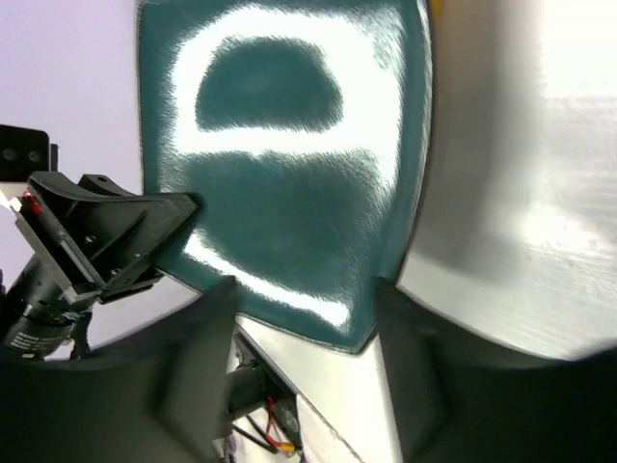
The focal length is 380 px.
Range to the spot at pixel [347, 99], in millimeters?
Looks like 162 millimeters.
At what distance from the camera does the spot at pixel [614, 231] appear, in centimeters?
Around 14 centimeters.
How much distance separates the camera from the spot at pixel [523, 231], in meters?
0.17 meters, roughly.
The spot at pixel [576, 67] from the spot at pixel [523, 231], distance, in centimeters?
7 centimeters or so.
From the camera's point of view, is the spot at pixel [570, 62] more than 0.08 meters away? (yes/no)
Yes
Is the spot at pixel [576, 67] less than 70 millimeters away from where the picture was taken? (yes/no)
No
